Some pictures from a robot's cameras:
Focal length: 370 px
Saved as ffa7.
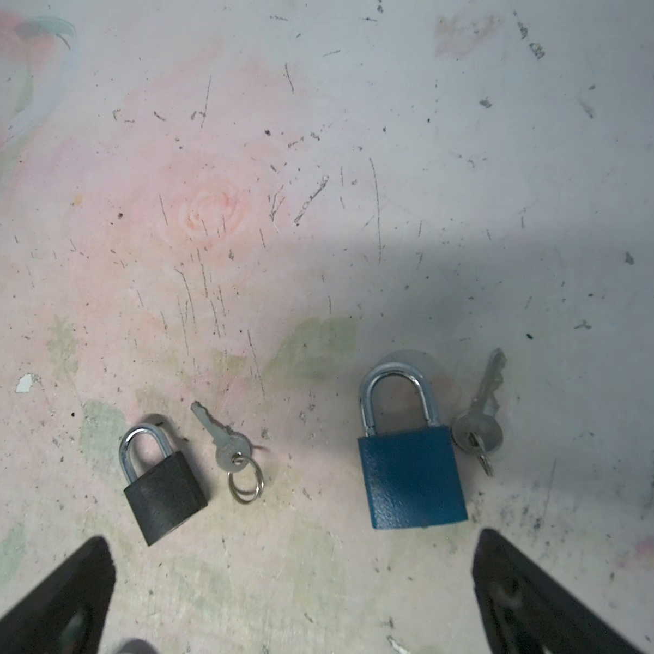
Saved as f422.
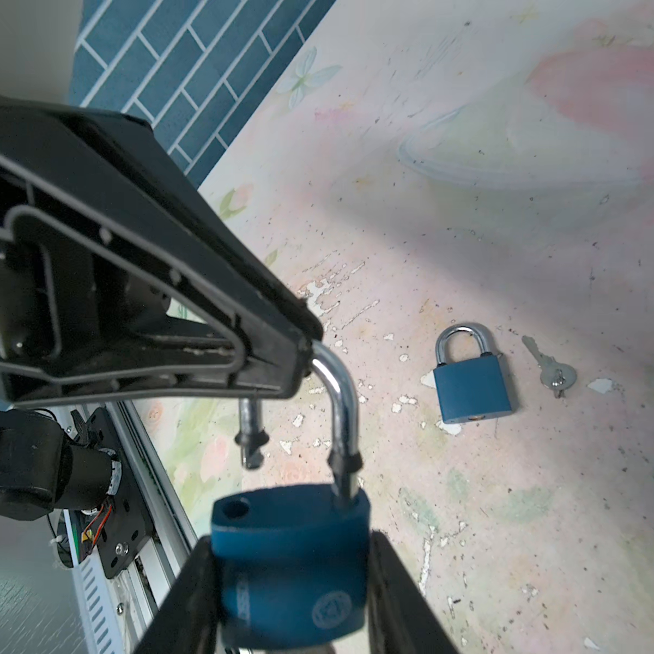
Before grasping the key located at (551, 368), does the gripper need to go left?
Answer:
No.
